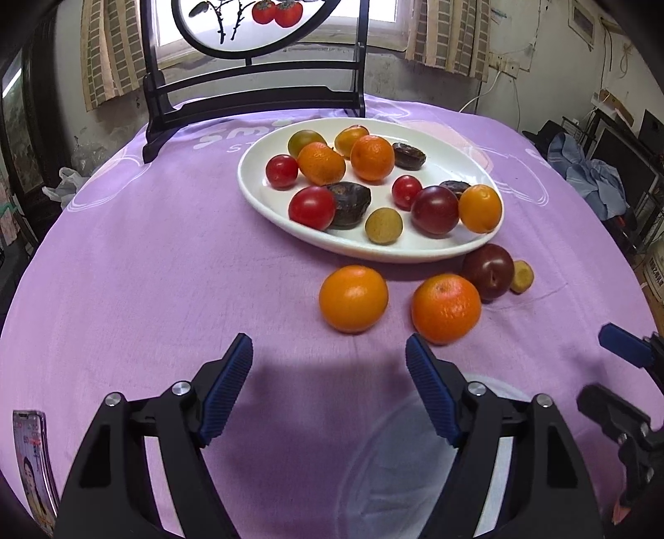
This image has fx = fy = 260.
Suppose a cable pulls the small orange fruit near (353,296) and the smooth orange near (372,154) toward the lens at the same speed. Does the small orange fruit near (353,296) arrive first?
Yes
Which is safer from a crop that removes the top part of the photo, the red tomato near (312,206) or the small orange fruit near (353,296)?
The small orange fruit
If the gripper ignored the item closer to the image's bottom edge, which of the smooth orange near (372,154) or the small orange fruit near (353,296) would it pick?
The smooth orange
